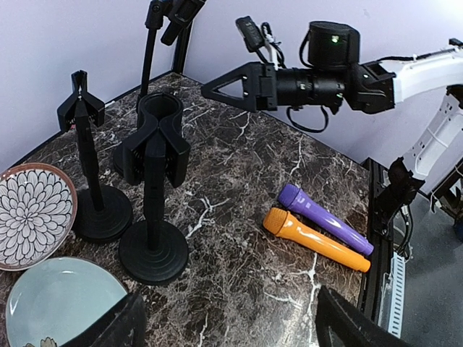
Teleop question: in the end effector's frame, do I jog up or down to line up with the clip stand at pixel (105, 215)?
down
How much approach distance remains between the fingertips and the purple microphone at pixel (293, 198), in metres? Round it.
0.33
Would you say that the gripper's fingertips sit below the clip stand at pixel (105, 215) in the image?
yes
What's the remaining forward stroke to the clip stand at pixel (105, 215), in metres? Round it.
0.24
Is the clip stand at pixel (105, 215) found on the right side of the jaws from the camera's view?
no
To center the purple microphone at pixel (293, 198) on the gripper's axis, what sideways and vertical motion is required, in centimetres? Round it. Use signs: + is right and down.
[12, 14]
